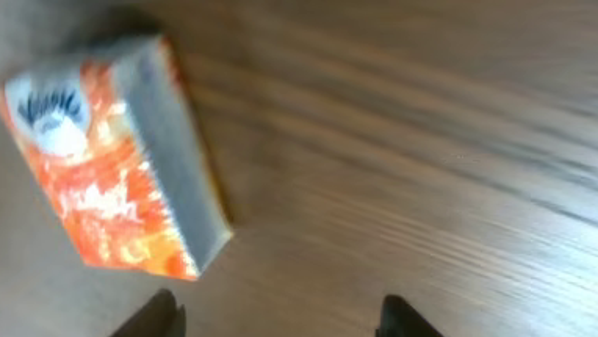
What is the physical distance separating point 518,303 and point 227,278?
10.5 centimetres

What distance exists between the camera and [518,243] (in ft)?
0.499

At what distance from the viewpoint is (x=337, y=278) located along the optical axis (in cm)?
18.4

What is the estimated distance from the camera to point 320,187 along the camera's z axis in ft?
0.537

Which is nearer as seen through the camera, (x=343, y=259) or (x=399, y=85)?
(x=399, y=85)

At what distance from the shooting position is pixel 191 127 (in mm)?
162

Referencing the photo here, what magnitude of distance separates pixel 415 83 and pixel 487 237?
5.3cm

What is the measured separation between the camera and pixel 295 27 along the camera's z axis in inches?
5.35

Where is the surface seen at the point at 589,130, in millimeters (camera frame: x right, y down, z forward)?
(71, -9, 127)

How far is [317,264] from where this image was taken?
184 millimetres

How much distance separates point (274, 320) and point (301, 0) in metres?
0.131

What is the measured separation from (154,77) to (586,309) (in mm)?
145

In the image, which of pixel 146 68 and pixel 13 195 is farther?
pixel 13 195

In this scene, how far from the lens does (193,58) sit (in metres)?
0.152

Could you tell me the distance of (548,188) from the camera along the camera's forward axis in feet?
0.456

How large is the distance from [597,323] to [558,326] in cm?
1.1

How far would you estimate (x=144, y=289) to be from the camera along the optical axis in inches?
8.98

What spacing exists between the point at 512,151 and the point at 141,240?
4.28 inches

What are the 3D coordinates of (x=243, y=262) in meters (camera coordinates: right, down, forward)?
(-0.021, 0.035, 0.196)

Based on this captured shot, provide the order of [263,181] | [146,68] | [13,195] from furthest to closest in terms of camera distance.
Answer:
[13,195] → [263,181] → [146,68]

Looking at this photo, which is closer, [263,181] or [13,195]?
[263,181]

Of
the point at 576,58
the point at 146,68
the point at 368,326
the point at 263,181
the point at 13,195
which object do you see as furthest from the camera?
the point at 13,195

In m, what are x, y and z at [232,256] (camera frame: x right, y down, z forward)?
(-0.026, 0.033, 0.196)
